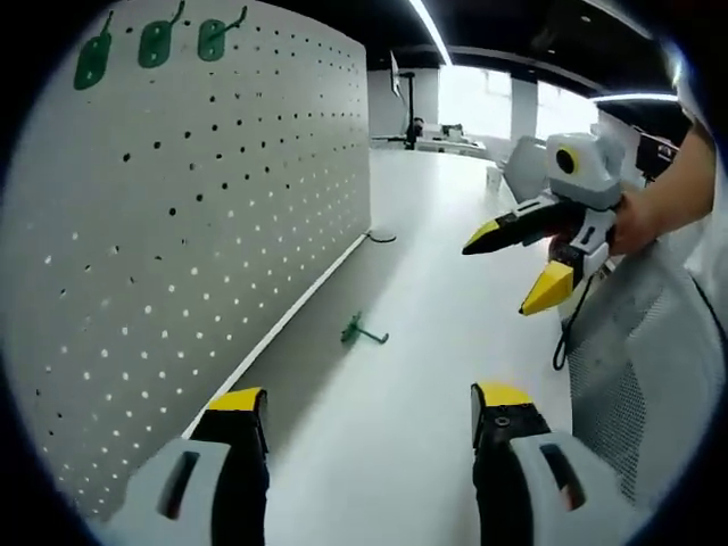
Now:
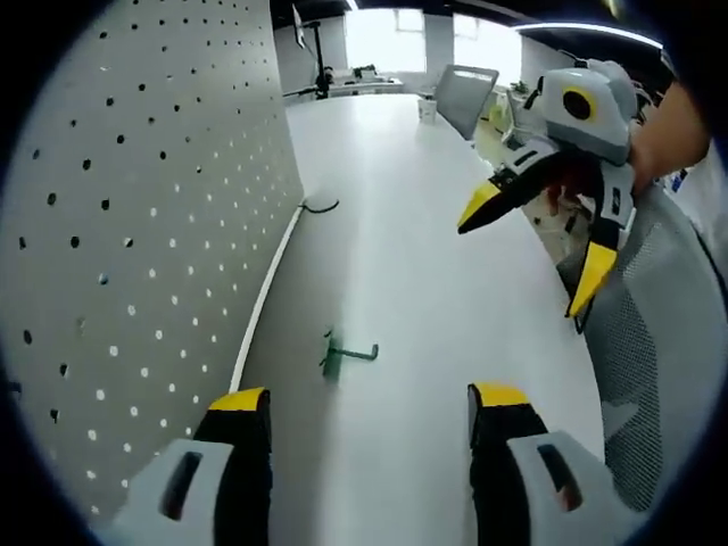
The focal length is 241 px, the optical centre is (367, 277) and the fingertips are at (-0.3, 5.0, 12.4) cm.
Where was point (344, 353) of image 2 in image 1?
[362, 332]
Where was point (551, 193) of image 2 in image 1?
[553, 241]
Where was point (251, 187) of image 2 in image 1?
[329, 206]
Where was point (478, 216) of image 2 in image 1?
[479, 244]
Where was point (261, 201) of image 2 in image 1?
[328, 224]
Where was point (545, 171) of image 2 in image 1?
[544, 219]
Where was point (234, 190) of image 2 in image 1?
[315, 205]
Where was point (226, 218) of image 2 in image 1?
[298, 227]
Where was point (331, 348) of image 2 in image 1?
[354, 326]
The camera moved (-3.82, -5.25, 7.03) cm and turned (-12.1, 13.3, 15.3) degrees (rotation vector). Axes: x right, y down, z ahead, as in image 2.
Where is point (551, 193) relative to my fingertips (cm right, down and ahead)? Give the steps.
In image 1: (553, 241)
Lens distortion: too large to triangulate
Depth ≈ 17.3 cm
Right of the camera ≈ 17.9 cm
Down from the camera ≈ -8.2 cm
Offset = (right, down, depth) - fingertips = (17.9, -8.2, 17.3) - (-0.3, 5.0, 12.4) = (18.2, -13.2, 4.9) cm
Would the fingertips close on that exact spot? no
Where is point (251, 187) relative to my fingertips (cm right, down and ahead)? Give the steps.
In image 1: (329, 206)
Lens distortion: too large to triangulate
Depth ≈ 20.9 cm
Right of the camera ≈ -11.5 cm
Down from the camera ≈ -9.1 cm
Offset = (right, down, depth) - fingertips = (-11.5, -9.1, 20.9) - (-0.3, 5.0, 12.4) = (-11.2, -14.1, 8.5) cm
Would the fingertips close on that exact spot? no
